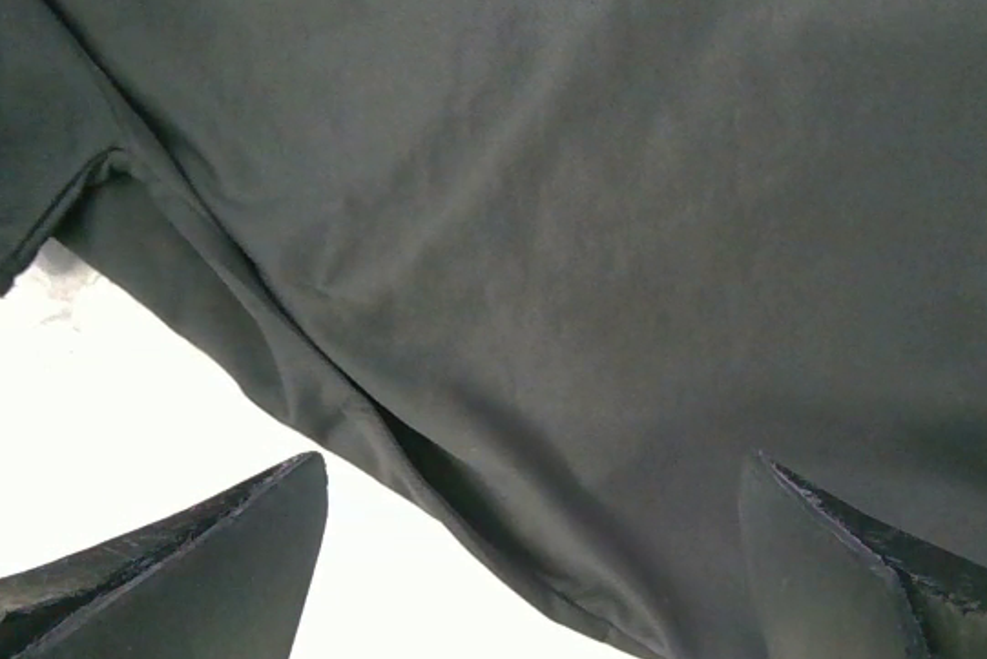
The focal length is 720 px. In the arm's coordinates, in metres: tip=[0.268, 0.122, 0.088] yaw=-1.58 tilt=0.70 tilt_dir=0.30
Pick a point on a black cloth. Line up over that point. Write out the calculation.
Black cloth: at (559, 230)
Spot straight below the gripper: (603, 390)
Offset right in the image ≈ -0.014 m
Offset up in the image ≈ 0.049 m
Image right, in the arm's axes = (cos(yaw), sin(yaw)) = (cos(-1.58), sin(-1.58)) = (-0.009, -1.000)
Image up, in the arm's axes = (-sin(yaw), cos(yaw)) = (1.000, -0.009)
Move = offset right * image right + offset up * image up = -0.014 * (-0.009, -1.000) + 0.049 * (1.000, -0.009) = (0.049, 0.014) m
New position = tip + move = (0.268, 0.122) + (0.049, 0.014) = (0.317, 0.136) m
Length of the move = sqrt(0.049^2 + 0.014^2) = 0.051 m
Lined up before moving (within 0.02 m)? 0.051 >= 0.02, so no
